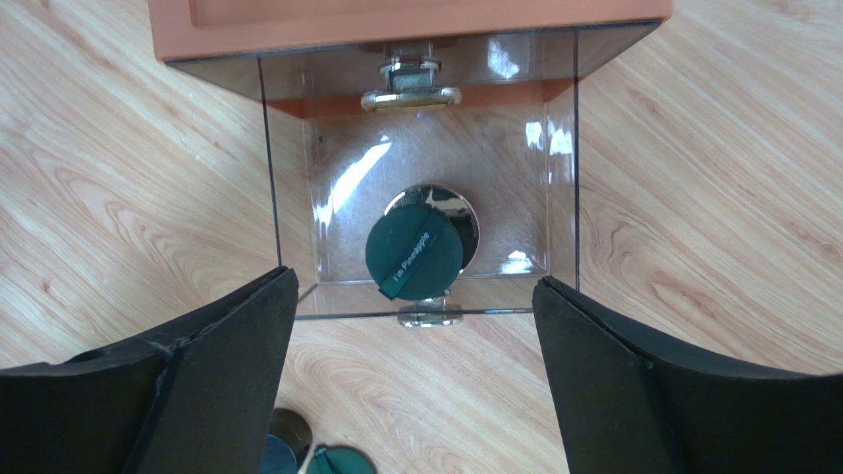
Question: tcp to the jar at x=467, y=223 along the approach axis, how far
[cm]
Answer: 6.8 cm

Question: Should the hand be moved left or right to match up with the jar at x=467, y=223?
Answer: Right

